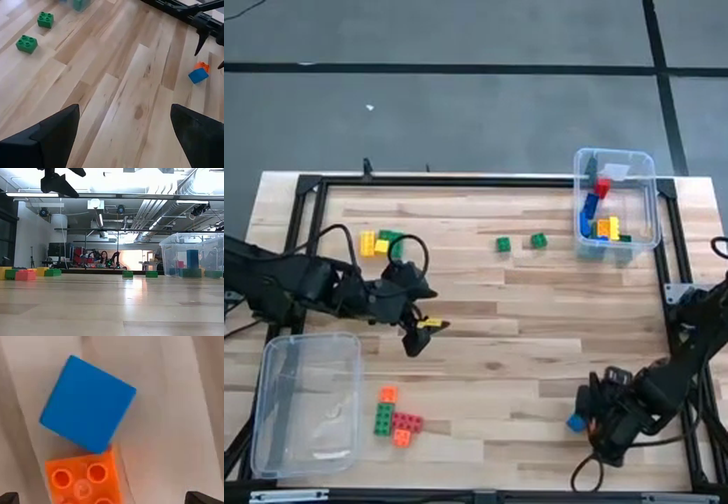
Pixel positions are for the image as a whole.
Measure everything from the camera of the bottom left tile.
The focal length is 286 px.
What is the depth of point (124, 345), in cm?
13.5
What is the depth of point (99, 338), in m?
0.14
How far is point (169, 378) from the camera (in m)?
0.14
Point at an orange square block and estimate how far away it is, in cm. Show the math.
Position in the image: (84, 486)
Edges: (51, 496), (120, 481)
Size in pixels = sqrt((120 - 51)**2 + (496 - 481)**2) = 71 px
Actual size ~ 3.2 cm
Distance from the camera = focal length * actual size / size in pixels = 286 * 3.2 / 71 = 12.9 cm
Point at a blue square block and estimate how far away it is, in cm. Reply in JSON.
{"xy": [87, 403], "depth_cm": 11.8}
